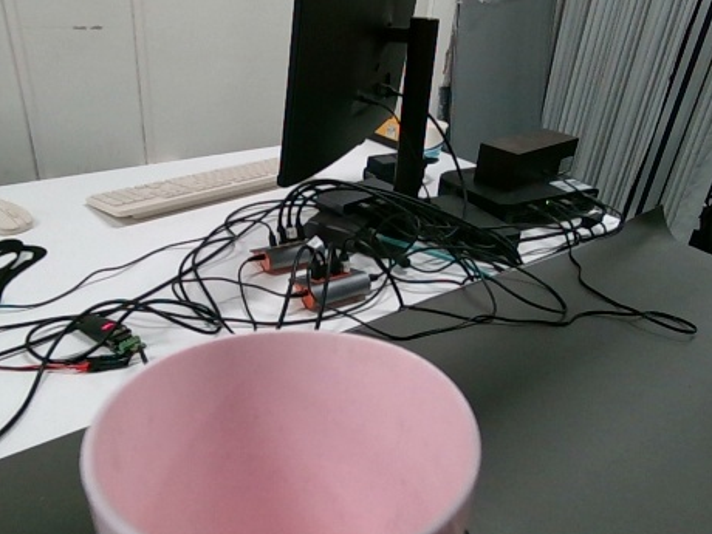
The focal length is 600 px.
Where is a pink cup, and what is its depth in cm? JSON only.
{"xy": [279, 479], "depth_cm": 15.4}
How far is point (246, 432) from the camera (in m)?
0.146
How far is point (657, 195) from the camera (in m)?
1.058
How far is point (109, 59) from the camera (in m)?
2.058
